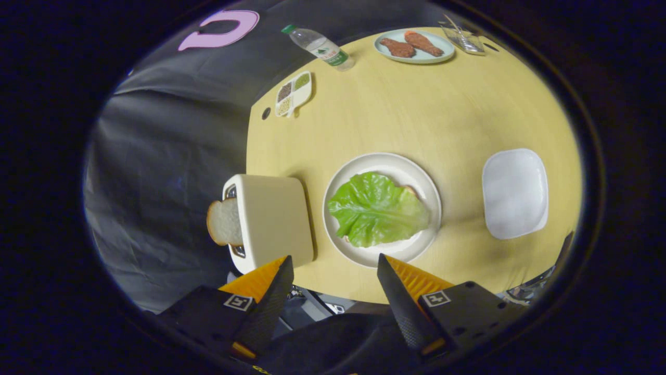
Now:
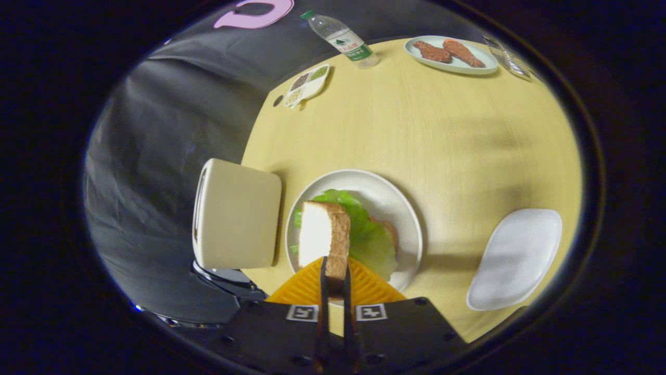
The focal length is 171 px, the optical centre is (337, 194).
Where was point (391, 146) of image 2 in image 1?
[389, 131]
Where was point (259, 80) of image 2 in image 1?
[237, 98]
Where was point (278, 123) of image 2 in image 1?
[276, 133]
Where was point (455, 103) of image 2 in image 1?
[427, 89]
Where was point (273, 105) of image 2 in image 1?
[262, 118]
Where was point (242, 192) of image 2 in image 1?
[274, 196]
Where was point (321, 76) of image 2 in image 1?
[306, 84]
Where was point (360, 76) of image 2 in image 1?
[343, 78]
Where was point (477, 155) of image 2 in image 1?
[455, 124]
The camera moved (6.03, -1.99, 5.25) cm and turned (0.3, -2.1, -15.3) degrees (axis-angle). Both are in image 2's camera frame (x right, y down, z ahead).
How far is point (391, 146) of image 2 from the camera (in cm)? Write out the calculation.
Same point in image 1: (389, 131)
Lens distortion: too large to triangulate
Depth by eye ≈ 22.8 cm
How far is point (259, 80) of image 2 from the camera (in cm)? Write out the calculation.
Same point in image 1: (237, 98)
Lens distortion: too large to triangulate
Depth by eye ≈ 56.1 cm
